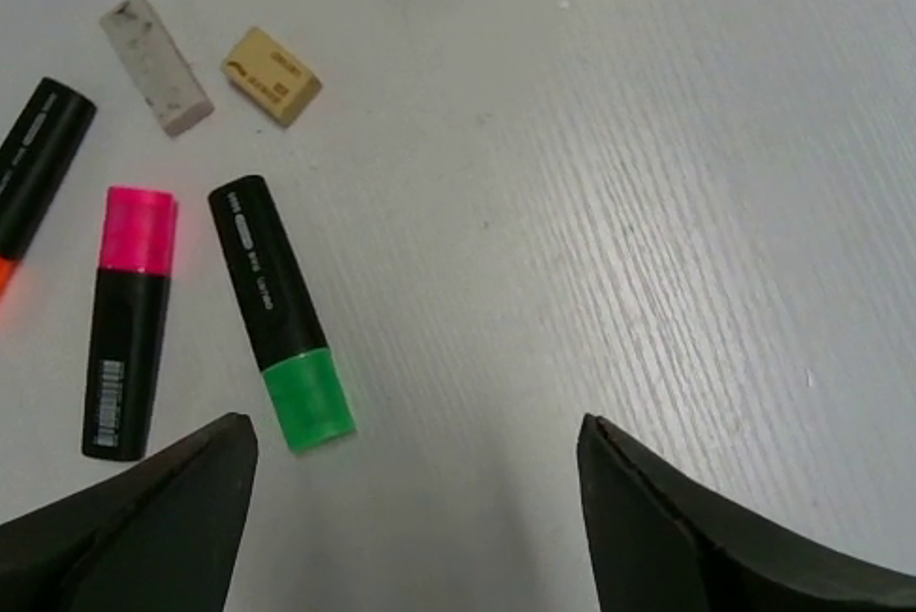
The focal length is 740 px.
line length the beige eraser at (x=260, y=66) to the green highlighter at (x=292, y=354) = 112 mm
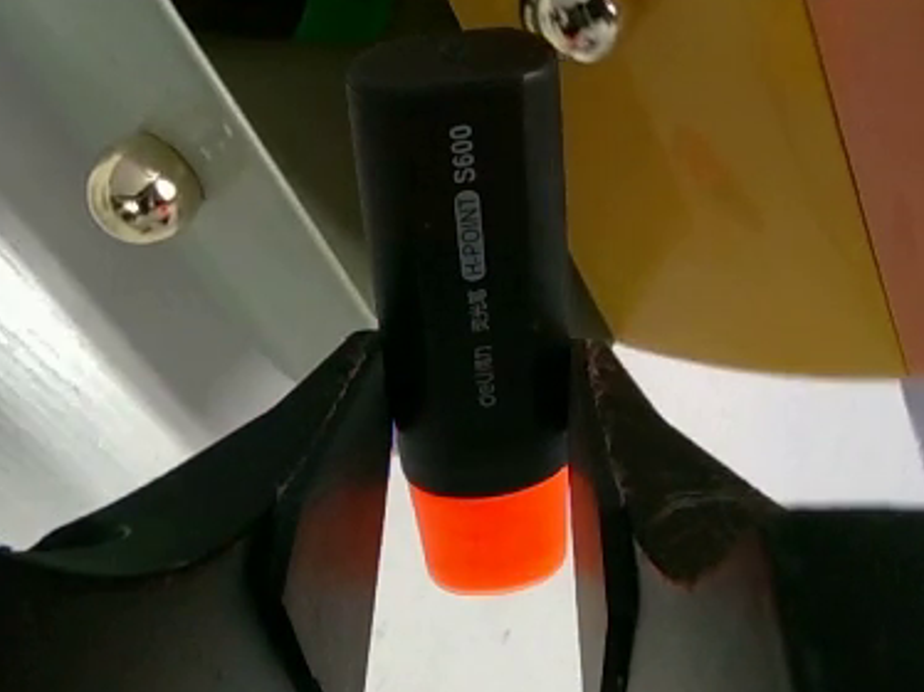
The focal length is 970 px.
line length the brass knob at (x=147, y=191) to the orange highlighter at (x=453, y=109) = 113 mm
